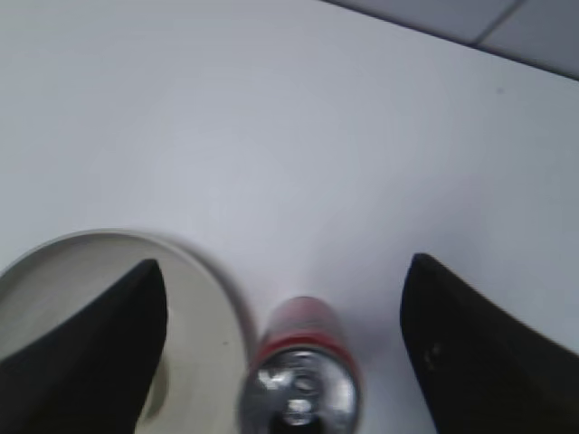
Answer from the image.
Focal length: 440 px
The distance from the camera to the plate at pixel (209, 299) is 32.3 cm.
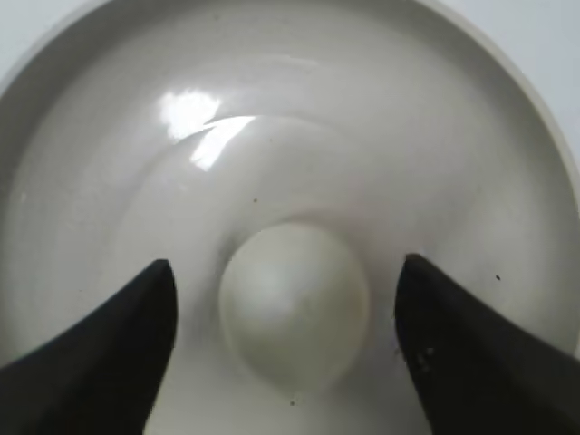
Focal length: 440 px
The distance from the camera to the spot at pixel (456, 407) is 8.8 cm.
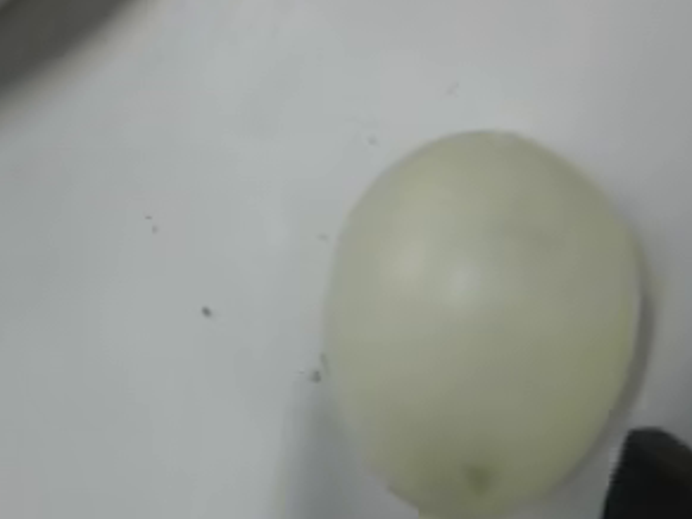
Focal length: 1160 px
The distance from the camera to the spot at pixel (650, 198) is 18.1 cm.
